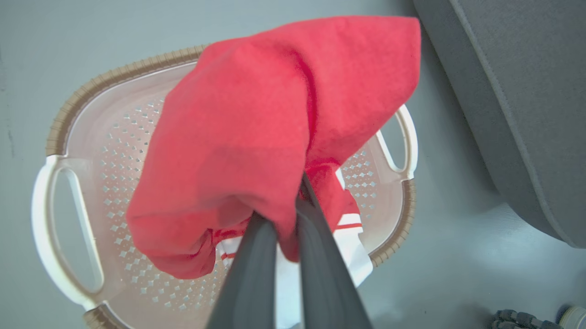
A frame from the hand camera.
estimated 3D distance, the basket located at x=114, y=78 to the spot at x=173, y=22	245 millimetres
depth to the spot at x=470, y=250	396 millimetres
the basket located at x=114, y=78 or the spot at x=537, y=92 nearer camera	the basket located at x=114, y=78
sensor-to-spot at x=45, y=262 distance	142 millimetres
